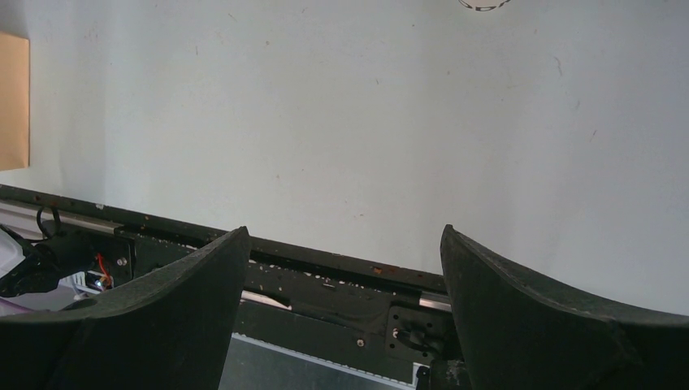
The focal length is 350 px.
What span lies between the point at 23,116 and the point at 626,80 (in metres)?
0.824

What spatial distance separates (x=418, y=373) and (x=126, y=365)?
0.402m

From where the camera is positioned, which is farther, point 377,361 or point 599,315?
point 377,361

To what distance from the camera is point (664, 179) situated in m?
0.322

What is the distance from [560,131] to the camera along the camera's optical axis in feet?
1.120

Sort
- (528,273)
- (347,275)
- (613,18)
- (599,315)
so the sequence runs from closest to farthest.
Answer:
1. (599,315)
2. (528,273)
3. (613,18)
4. (347,275)

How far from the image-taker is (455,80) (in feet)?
1.191

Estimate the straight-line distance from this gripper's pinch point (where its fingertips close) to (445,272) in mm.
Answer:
45

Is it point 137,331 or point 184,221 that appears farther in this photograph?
point 184,221

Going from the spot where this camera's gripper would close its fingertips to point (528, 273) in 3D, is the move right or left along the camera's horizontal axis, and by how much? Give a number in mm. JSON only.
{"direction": "right", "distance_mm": 52}

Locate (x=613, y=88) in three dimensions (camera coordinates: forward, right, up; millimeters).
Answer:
(322, 247, 99)

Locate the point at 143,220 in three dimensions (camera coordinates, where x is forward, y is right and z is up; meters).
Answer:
(0.543, -0.319, -0.040)

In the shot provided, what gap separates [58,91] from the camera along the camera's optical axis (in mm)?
546

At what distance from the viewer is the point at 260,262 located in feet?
1.575

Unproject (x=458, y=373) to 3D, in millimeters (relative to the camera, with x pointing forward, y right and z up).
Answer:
(297, 95, -152)

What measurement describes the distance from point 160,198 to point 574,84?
54.0cm

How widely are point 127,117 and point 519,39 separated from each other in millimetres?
522

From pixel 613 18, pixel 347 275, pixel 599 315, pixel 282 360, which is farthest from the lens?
pixel 282 360

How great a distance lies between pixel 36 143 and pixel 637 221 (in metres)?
0.850

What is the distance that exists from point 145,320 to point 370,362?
0.429 meters

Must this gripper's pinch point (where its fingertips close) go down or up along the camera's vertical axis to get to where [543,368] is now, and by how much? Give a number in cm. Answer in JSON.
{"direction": "down", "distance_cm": 1.9}

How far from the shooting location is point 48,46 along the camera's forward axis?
21.03 inches

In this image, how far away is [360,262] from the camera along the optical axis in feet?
1.433

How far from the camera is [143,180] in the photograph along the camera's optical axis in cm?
52.3

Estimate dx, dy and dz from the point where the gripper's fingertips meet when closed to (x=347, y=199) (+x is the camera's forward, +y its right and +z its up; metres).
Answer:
(0.275, 0.001, 0.012)

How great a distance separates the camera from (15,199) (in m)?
0.631

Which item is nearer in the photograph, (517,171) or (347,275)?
(517,171)
